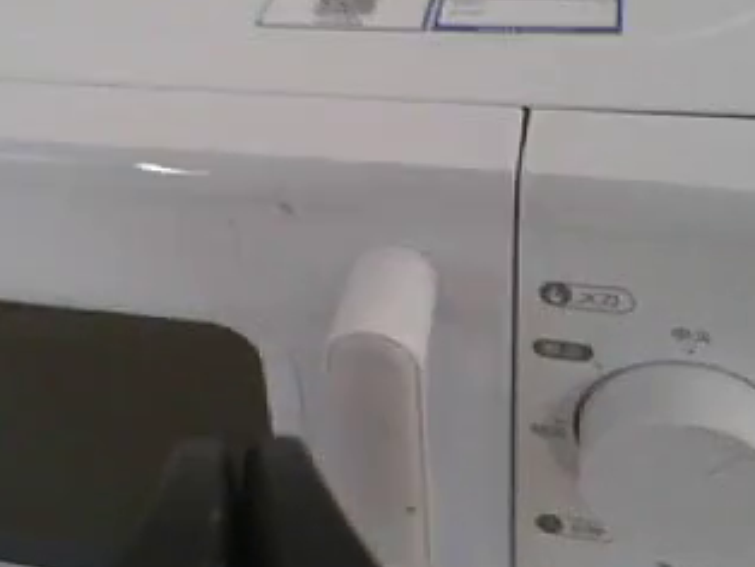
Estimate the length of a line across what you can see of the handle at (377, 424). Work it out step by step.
Actual size ≈ 2.0 cm
Edges: (333, 423), (424, 426)
Apparent size = √((424 − 333)² + (426 − 423)²) = 91 px
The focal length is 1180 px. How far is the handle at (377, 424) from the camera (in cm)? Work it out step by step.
Depth = focal length × actual size / apparent size = 1180 × 2.0 / 91 = 25.9 cm
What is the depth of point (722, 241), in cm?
24.4
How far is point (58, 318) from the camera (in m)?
0.32
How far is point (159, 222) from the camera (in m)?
0.29
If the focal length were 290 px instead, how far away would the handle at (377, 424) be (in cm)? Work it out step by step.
Depth = focal length × actual size / apparent size = 290 × 2.0 / 91 = 6.4 cm
